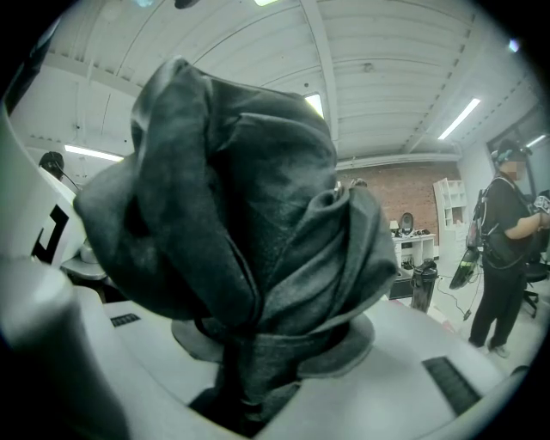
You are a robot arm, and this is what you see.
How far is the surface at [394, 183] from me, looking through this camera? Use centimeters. Around 256.7 centimeters.
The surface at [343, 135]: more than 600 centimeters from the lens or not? No
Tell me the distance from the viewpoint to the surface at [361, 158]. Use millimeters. It's about 2639 millimeters away.
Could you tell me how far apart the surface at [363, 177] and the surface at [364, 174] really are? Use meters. Roughly 0.111 meters.
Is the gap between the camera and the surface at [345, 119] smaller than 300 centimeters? Yes
